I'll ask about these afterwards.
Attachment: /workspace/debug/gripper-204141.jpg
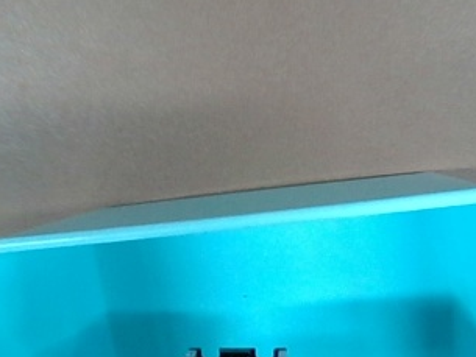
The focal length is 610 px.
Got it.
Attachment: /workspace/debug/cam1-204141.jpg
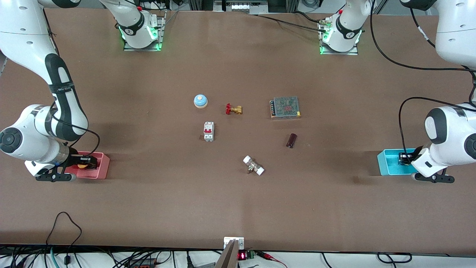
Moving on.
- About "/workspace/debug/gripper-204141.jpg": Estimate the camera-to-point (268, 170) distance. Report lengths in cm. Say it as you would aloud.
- Twenty-one centimetres.
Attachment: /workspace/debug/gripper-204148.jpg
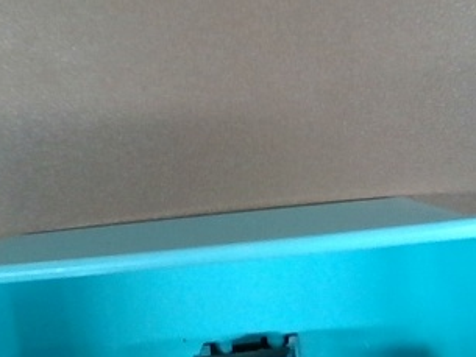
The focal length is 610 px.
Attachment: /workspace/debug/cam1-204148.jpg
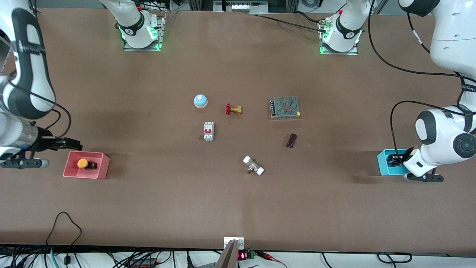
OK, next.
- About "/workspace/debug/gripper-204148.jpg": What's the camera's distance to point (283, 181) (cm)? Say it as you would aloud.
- Eighteen centimetres.
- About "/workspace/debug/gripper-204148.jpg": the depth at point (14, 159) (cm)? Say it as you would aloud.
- Eighteen centimetres.
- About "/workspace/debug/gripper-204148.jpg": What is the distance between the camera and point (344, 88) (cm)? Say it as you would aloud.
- Seventeen centimetres.
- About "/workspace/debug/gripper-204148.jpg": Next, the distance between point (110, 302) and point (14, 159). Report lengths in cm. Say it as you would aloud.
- Five centimetres.
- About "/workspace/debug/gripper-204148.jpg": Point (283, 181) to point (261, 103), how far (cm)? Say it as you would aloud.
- Two centimetres.
